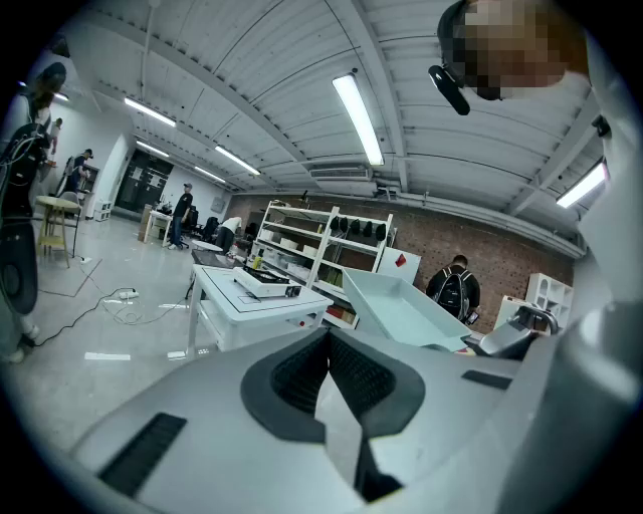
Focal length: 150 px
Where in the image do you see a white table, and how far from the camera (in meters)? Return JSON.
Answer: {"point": [226, 306], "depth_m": 0.5}
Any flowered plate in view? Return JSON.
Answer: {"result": false}
